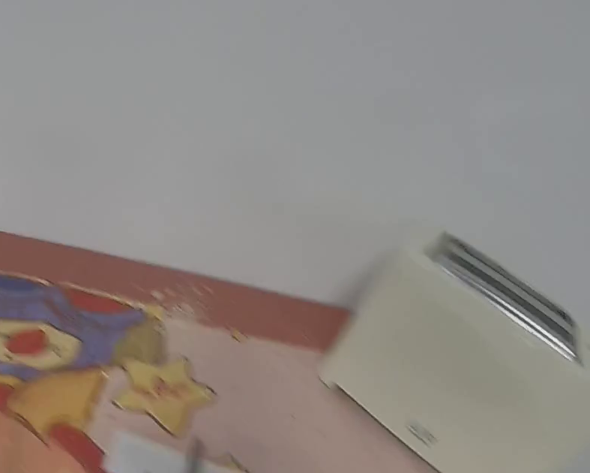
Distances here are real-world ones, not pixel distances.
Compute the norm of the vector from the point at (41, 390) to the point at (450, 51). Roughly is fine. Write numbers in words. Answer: Forty-nine centimetres
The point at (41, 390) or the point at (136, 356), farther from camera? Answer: The point at (136, 356)
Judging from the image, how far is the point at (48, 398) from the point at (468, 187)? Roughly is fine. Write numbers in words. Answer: Forty-eight centimetres
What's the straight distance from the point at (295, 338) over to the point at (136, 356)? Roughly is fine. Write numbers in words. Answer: Eighteen centimetres
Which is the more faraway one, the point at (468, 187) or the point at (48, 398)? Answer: The point at (468, 187)
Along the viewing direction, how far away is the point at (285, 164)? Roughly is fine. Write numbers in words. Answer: Forty-two centimetres
